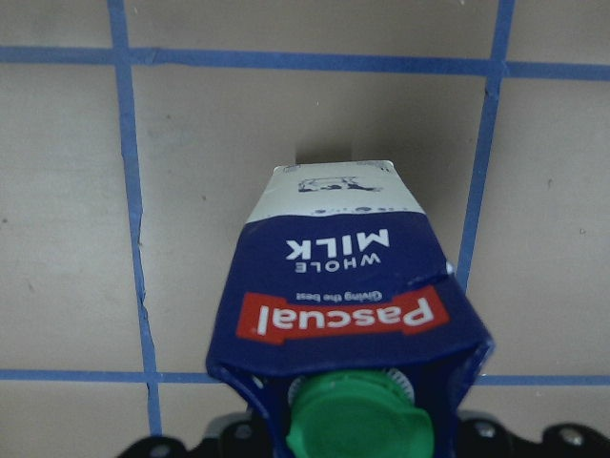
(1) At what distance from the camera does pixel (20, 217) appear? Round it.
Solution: 12 inches
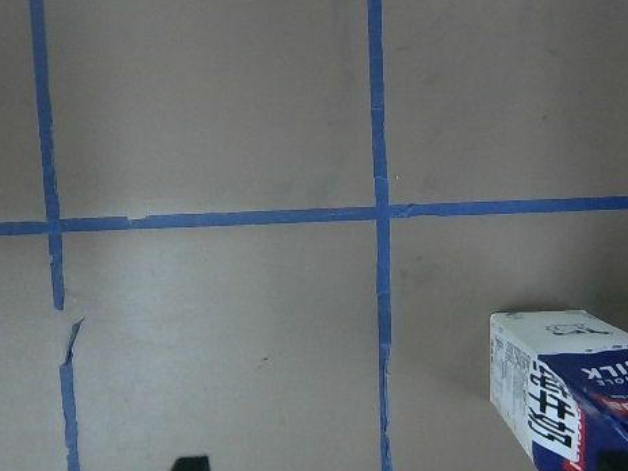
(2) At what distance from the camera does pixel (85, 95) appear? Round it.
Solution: 18 inches
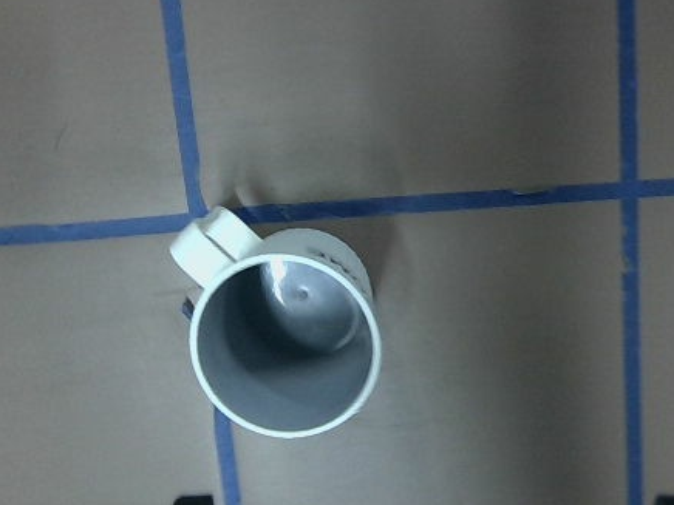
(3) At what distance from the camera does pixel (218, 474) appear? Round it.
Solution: 17 inches
